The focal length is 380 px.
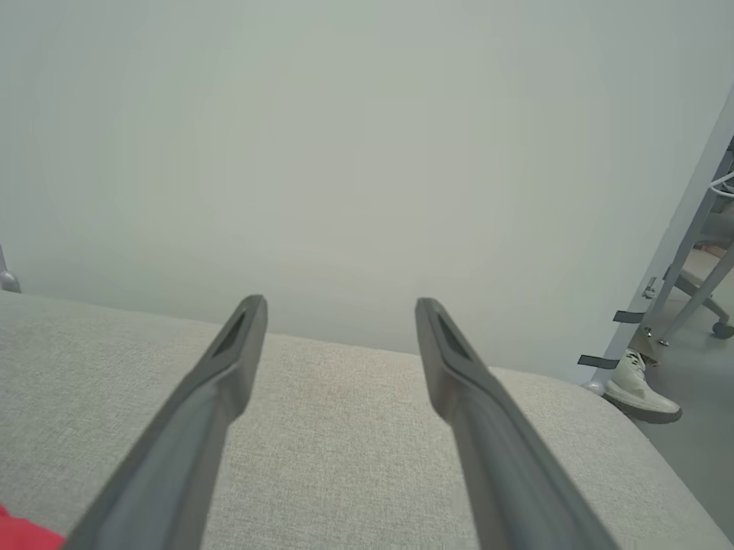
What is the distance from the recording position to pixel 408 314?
26.24 inches

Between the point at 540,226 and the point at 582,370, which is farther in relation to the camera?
the point at 582,370

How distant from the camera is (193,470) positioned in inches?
2.38

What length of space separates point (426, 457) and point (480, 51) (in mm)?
500

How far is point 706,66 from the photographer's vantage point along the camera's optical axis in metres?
0.496

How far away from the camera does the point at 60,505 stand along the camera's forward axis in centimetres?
22.4

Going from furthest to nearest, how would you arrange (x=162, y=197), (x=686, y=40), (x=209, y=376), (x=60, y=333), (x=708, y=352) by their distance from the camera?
(x=708, y=352), (x=162, y=197), (x=686, y=40), (x=60, y=333), (x=209, y=376)

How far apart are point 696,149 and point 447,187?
33.2cm

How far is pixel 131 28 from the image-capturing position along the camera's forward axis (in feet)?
1.691

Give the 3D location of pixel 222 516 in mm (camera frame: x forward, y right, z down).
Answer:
(243, -98, 164)

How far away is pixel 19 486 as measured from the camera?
227mm

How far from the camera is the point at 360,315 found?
2.218 ft

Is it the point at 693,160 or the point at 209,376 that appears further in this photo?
the point at 693,160

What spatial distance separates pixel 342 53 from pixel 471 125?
20.7 cm

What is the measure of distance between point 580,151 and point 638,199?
0.115 meters

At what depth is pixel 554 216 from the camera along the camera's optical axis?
1.939 ft

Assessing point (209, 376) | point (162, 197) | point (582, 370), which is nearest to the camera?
point (209, 376)

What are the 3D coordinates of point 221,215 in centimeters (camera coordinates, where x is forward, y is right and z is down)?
(62.0, -25.1, -10.1)

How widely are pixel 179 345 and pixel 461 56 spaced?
51.7 centimetres

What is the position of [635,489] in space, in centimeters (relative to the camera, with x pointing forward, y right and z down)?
(34.7, 23.7, 19.0)

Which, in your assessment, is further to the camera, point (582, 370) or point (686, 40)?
point (582, 370)

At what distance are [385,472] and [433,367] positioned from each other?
0.831 feet

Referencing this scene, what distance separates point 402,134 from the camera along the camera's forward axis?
555 millimetres
